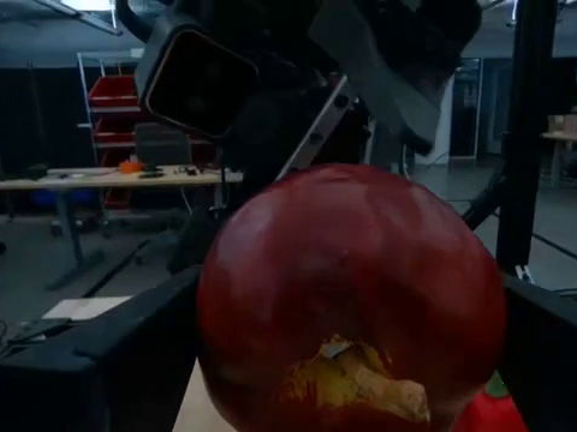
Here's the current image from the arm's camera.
| excess range of the point at (87, 21) relative to the point at (280, 406) | 163.6 inches |
| viewer distance to the point at (140, 402) | 2.8 inches |
| the point at (498, 76) distance from the point at (541, 77) | 200.2 inches |
| camera range to the point at (541, 77) | 18.4 inches |
| estimated depth of the point at (503, 195) | 20.1 inches |
| depth of the point at (304, 367) | 2.8 inches |
| lens-to-point at (498, 76) distance | 185.4 inches |
| the point at (304, 367) → the point at (87, 21) length | 201.2 inches |
